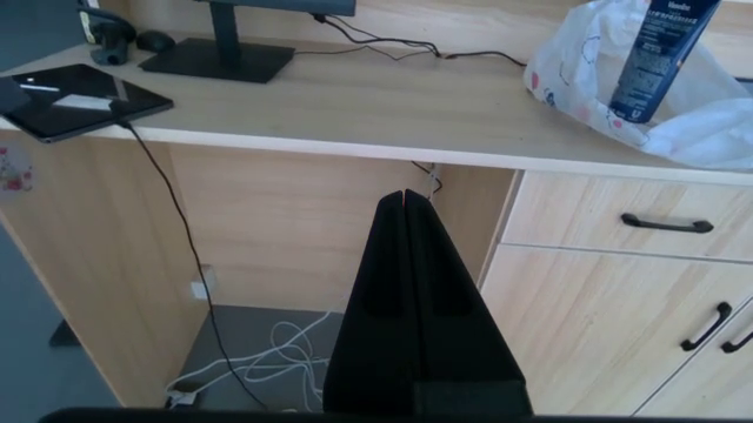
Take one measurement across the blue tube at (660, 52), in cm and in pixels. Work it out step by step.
Physical size ≈ 6.7 cm
Edges: (636, 38), (681, 65)
Size in the image = sqrt((681 - 636)^2 + (65 - 38)^2) = 52 px
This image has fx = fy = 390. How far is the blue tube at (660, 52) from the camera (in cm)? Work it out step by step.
Distance from the camera = focal length * physical size / size in the image = 390 * 6.7 / 52 = 50.2 cm
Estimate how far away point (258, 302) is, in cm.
138.7
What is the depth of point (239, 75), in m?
0.636
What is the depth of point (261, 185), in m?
1.083
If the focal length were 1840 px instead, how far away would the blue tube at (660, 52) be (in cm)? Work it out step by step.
Distance from the camera = focal length * physical size / size in the image = 1840 * 6.7 / 52 = 237.1 cm
